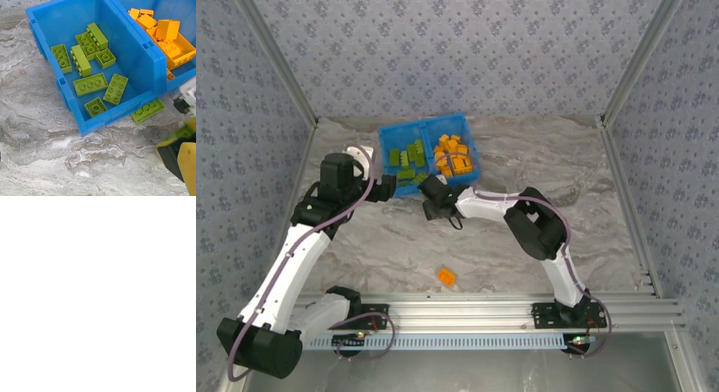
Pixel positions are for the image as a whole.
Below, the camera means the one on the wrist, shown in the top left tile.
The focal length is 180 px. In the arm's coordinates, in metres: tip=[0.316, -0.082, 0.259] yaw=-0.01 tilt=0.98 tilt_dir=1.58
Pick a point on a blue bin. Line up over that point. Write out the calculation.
Blue bin: at (119, 113)
Going straight down, the gripper lands at: (90, 180)
Error right in the image ≈ 0.049 m
Error up in the image ≈ 0.095 m
Image right, in the arm's axes = (cos(yaw), sin(yaw)) = (cos(-0.01), sin(-0.01)) = (1.000, -0.010)
Image up, in the arm's axes = (-sin(yaw), cos(yaw)) = (0.010, 1.000)
Move = error right * image right + error up * image up = 0.049 * (1.000, -0.010) + 0.095 * (0.010, 1.000) = (0.050, 0.095) m
Goal = tip + move = (0.316, -0.082) + (0.050, 0.095) = (0.366, 0.013) m
Length of the move = sqrt(0.050^2 + 0.095^2) = 0.107 m
Already lined up (within 0.02 m)? 0.107 >= 0.02, so no
